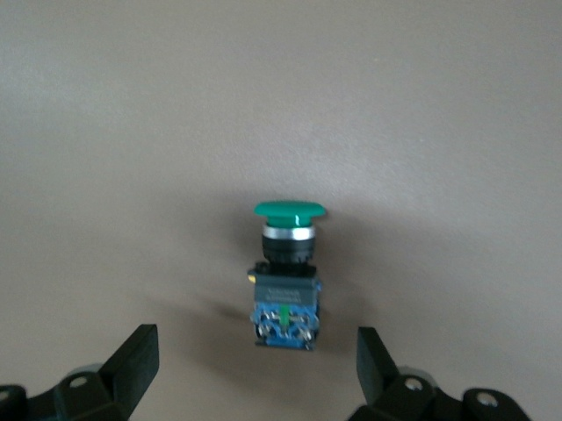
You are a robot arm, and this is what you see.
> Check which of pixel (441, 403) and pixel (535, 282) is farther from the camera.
Pixel (535, 282).
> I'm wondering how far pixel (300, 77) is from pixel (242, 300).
13.9 centimeters.
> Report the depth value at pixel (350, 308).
20.3 centimeters.
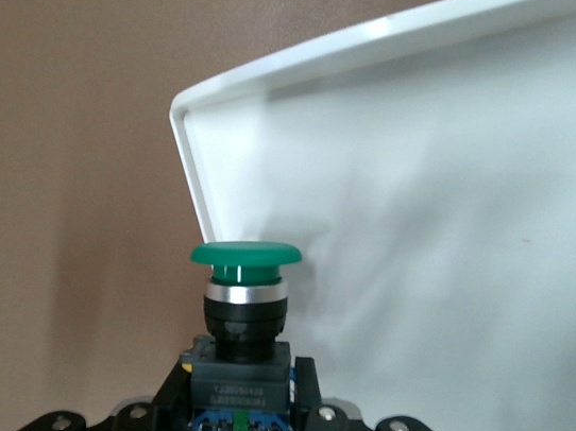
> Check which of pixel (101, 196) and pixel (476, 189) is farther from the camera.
Pixel (101, 196).
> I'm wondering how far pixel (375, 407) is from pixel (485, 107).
15.5 centimeters.
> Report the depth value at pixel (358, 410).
20.0 centimeters.
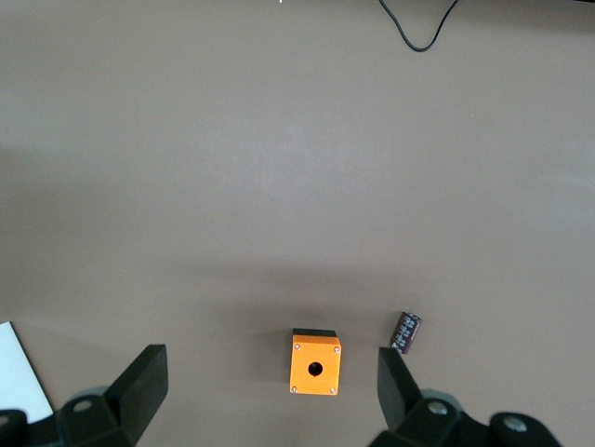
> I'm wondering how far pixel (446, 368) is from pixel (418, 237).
22.8 centimeters.
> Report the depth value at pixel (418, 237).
58.7 centimeters.
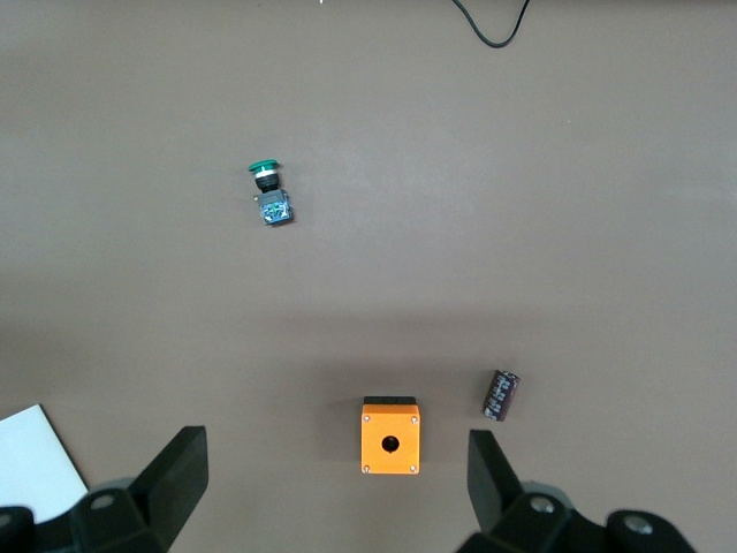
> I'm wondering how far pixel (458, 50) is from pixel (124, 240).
50.6 centimeters.
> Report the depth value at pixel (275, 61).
57.2 centimeters.
